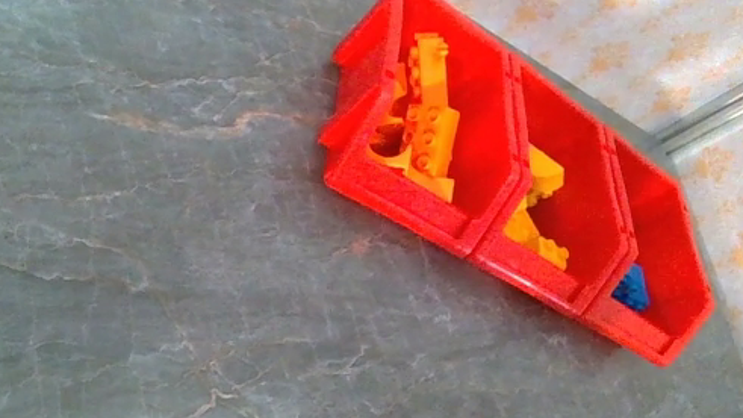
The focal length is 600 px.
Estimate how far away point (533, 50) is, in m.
0.735
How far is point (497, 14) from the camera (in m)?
0.686
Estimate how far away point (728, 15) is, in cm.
69.5
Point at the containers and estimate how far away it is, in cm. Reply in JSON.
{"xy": [394, 187], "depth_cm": 38.4}
